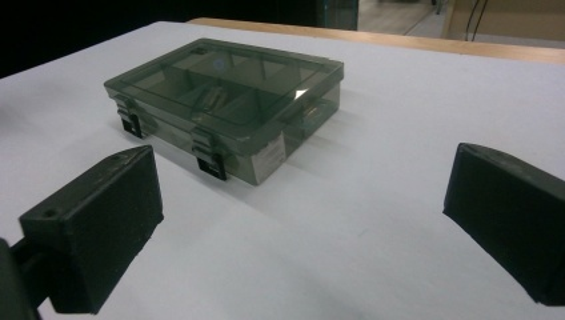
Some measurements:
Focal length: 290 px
Q1. From the camera's point of view, which is nearer: point 523,71 or point 195,195? Use a full sentence.
A1. Between point 523,71 and point 195,195, the lens is nearest to point 195,195.

Q2. Which is farther away in this picture, point 455,256 or point 260,24? Use a full sentence.
A2. Seen from the camera, of point 455,256 and point 260,24 the further one is point 260,24.

Q3. Give me the range from the camera to point 287,108. Measure in centimeters. Tell me briefly.
A3. Point 287,108 is at a depth of 21.0 cm.

Q4. Could you work out the distance between point 216,223 and point 260,24? Measure in centimeters. Use a full sentence.
A4. A string stretched from point 216,223 to point 260,24 would measure 52.0 cm.

Q5. Can you tell how far point 216,223 is from the camera? Measure in centimeters. Tell me briefly.
A5. Point 216,223 has a depth from the camera of 19.2 cm.

Q6. What depth does the camera see point 491,87 at? Measure in centimeters. Use a full sentence.
A6. The distance between the camera and point 491,87 comes out to 27.6 cm.

